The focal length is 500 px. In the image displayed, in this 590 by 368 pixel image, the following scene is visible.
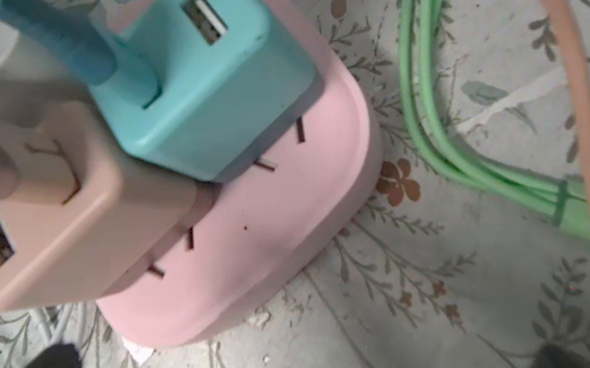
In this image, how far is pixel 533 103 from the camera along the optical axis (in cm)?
15.0

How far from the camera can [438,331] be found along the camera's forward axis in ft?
0.498

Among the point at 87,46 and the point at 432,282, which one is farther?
the point at 432,282

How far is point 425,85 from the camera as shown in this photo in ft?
0.521

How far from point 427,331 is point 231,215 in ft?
0.212

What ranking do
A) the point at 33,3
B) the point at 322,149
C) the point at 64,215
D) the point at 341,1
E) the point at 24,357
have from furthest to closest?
1. the point at 24,357
2. the point at 341,1
3. the point at 322,149
4. the point at 64,215
5. the point at 33,3

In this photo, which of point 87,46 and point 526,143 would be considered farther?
point 526,143

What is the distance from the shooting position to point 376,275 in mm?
159

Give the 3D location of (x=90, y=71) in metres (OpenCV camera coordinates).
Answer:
(-0.036, -0.019, 0.087)

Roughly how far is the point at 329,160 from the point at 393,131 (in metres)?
0.036

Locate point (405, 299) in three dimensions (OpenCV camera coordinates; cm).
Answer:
(3.3, 3.1, 15.6)

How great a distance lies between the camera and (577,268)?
0.466 ft

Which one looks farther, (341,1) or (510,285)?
(341,1)

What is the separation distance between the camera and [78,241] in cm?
10.6

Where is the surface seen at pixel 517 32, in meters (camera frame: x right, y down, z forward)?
(0.071, -0.046, 0.153)

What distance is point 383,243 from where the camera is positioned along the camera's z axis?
0.522 feet

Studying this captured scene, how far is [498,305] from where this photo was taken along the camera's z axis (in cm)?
14.8

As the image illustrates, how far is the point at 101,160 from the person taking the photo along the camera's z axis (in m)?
0.103

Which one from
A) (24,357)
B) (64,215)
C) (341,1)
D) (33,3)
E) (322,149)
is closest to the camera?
(33,3)

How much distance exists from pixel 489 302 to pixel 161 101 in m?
0.106

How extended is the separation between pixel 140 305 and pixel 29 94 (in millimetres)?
66

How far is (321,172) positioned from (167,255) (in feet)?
0.160

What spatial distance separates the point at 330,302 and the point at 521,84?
0.086 m
